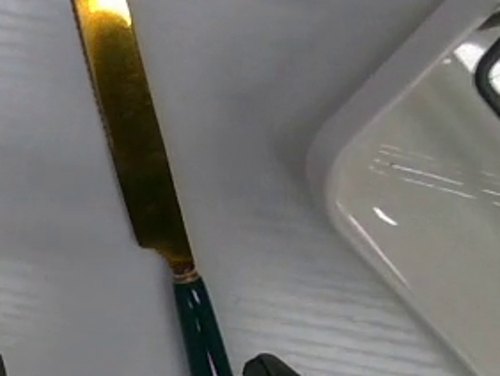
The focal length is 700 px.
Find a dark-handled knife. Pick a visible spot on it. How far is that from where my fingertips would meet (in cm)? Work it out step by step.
Where the fingertips would meet: at (123, 360), depth ≈ 14.9 cm
Dark-handled knife: at (107, 36), depth ≈ 18.7 cm
Ahead = object depth - fingertip depth = 18.7 - 14.9 = 3.8 cm
Right of the fingertips ≈ -0.6 cm
Down from the fingertips ≈ -8.3 cm
Straight-line distance = sqrt(ahead^2 + right^2 + down^2) = sqrt(3.8^2 + (-0.6)^2 + (-8.3)^2) = 9.1 cm
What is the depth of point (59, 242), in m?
0.208
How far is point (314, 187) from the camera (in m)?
0.187
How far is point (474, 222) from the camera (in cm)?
19.2
